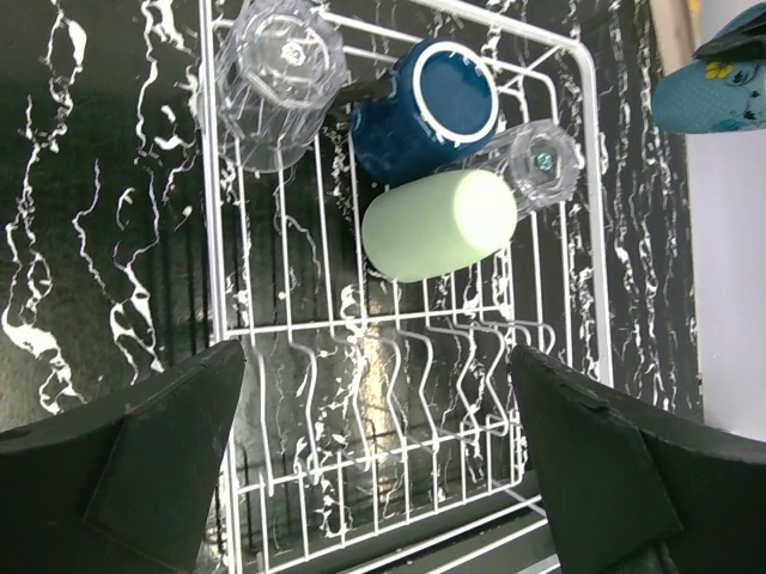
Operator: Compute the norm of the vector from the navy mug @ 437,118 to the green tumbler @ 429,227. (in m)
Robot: 0.074 m
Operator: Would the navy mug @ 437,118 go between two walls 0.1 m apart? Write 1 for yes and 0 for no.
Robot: 1
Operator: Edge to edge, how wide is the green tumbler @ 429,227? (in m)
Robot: 0.067 m
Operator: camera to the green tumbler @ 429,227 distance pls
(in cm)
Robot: 30.5 cm
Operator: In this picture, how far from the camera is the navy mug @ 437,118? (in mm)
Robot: 310 mm
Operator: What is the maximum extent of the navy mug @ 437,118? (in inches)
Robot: 4.5 in
